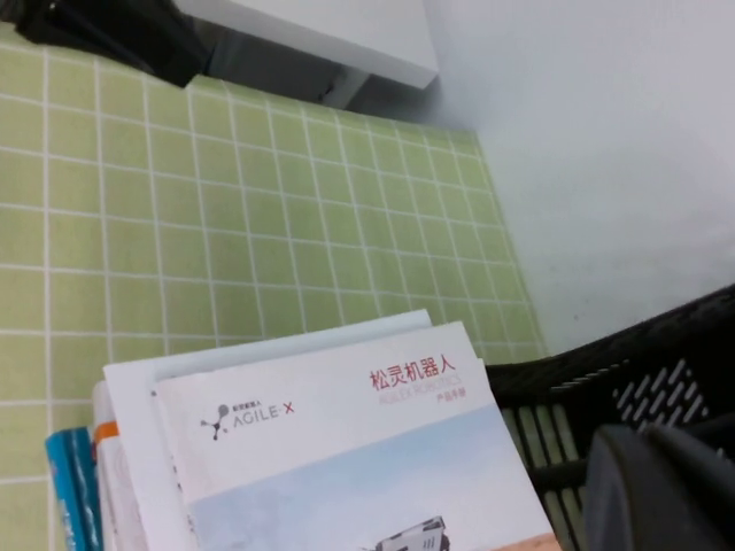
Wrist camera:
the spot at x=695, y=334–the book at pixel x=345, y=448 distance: 35.2 cm
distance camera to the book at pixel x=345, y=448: 36.6 cm
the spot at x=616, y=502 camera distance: 9.5 cm
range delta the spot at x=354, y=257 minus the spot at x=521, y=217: -11.4 cm
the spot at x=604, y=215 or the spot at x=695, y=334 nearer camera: the spot at x=695, y=334
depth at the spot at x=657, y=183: 62.5 cm
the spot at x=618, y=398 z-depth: 64.3 cm
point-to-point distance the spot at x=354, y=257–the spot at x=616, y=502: 55.5 cm
